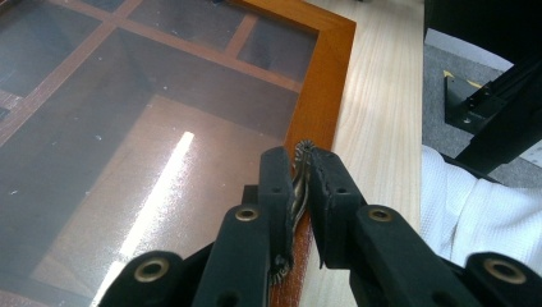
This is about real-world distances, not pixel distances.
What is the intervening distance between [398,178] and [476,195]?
0.543 feet

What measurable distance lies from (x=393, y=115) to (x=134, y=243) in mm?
216

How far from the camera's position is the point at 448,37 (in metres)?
1.527

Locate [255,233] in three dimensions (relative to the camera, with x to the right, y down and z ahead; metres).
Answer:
(-0.004, 0.019, 0.066)

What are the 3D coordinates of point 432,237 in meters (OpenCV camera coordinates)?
(0.162, 0.084, 0.277)

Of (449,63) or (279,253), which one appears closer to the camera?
(279,253)

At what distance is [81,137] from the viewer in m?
0.166

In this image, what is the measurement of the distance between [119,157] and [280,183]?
0.124 m

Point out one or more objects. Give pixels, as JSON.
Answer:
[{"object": "glass-lidded brown wooden box", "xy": [192, 128]}, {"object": "small ridged brass clasp", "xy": [298, 186]}]

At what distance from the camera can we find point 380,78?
10.19 inches

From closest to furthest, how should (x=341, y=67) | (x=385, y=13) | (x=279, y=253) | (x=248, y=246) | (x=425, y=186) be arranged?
(x=248, y=246), (x=279, y=253), (x=341, y=67), (x=425, y=186), (x=385, y=13)

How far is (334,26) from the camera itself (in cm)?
17.5

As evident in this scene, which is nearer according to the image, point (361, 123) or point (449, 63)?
point (361, 123)

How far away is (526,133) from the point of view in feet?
1.232

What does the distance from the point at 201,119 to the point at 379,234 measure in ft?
0.489

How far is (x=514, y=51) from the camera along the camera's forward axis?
1255 mm

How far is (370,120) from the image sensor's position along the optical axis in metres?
0.230

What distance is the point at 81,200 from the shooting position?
0.474 ft
